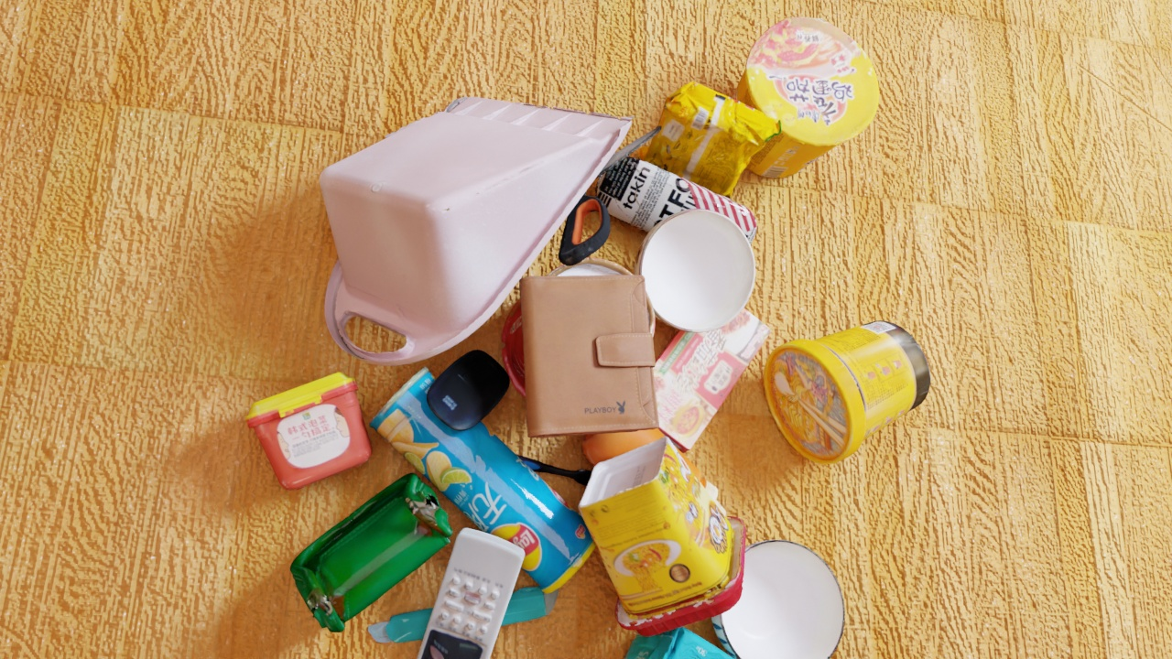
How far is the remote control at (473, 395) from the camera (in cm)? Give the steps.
Opposite edges: (496, 361), (439, 419)
Physical span parallel to the image plane ≈ 7.1 cm
Span in pixels = √((496 − 439)² + (419 − 361)²) = 81 px
Focal length ≈ 840 px
Depth = focal length × physical span / span in pixels = 840 × 7.1 / 81 = 73.6 cm
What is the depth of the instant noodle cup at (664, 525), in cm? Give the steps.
Opposite edges: (657, 430), (657, 634)
Physical span parallel to the image plane ≈ 17.0 cm
Span in pixels = 634 − 430 = 204 px
Depth = focal length × physical span / span in pixels = 840 × 17.0 / 204 = 70.0 cm
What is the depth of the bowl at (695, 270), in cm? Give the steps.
Opposite edges: (695, 209), (695, 332)
Physical span parallel to the image plane ≈ 11.6 cm
Span in pixels = 332 − 209 = 123 px
Depth = focal length × physical span / span in pixels = 840 × 11.6 / 123 = 79.2 cm
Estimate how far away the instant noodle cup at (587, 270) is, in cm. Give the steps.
Opposite edges: (507, 373), (649, 304)
Physical span parallel to the image plane ≈ 14.3 cm
Span in pixels = √((649 − 507)² + (373 − 304)²) = 158 px
Depth = focal length × physical span / span in pixels = 840 × 14.3 / 158 = 76.0 cm
